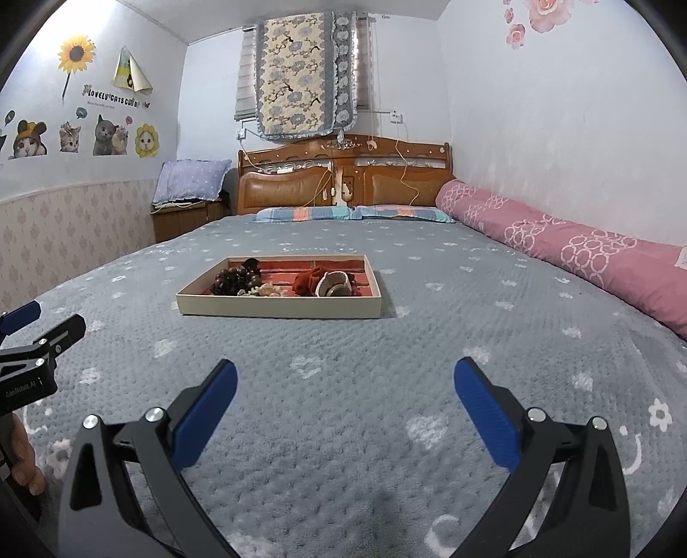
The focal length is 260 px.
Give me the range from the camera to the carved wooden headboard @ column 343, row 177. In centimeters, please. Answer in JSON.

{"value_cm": 194.4}

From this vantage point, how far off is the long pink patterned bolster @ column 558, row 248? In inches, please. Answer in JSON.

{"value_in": 24.5}

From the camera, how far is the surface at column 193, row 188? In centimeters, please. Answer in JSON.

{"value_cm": 173.3}

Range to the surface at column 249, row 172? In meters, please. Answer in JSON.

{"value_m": 1.956}

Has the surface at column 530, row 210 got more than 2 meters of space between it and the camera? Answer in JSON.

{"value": false}

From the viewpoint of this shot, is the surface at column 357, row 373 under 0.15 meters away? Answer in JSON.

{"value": false}

